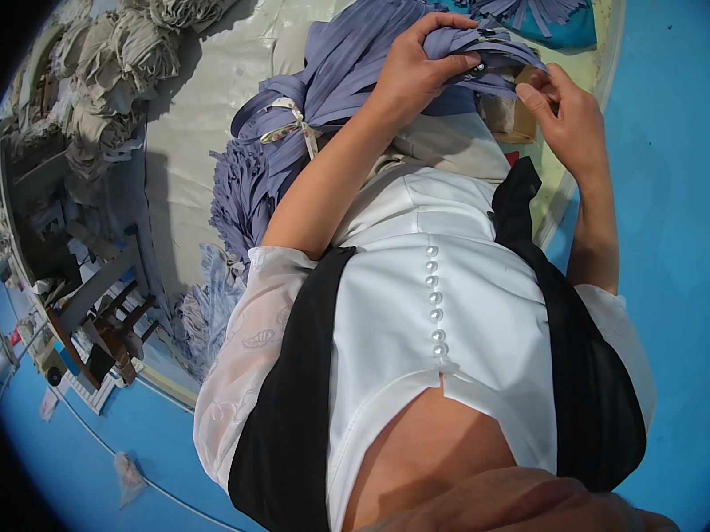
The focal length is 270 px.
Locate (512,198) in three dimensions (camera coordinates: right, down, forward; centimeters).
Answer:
(21.1, -9.2, 31.7)

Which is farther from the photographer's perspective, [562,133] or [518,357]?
[562,133]

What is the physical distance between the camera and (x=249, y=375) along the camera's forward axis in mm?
204

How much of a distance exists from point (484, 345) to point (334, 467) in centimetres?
13.1

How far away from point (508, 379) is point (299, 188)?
265mm

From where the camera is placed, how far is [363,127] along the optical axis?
24.1cm

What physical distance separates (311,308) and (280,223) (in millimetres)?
124

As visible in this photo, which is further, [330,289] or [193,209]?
[193,209]

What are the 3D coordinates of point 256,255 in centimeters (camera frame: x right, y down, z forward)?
(-11.5, -1.2, 30.3)

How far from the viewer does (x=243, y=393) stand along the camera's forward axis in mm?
192

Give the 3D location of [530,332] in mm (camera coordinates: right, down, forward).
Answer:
(120, 47, 157)

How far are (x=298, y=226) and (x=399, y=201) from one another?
11.7 centimetres

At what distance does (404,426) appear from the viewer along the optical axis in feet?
0.484

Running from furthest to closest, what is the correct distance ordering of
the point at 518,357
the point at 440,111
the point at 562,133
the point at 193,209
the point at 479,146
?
the point at 193,209
the point at 479,146
the point at 440,111
the point at 562,133
the point at 518,357

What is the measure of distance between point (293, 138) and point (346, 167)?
0.110 m

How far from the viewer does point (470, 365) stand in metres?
0.165

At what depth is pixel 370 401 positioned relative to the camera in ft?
0.504

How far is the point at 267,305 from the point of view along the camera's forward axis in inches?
10.49

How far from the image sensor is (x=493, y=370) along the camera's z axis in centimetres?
15.8

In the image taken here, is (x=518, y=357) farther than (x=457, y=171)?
No

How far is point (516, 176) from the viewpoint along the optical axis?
34.0 cm

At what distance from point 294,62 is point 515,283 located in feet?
1.261

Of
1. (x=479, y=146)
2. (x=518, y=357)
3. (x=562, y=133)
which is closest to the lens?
(x=518, y=357)
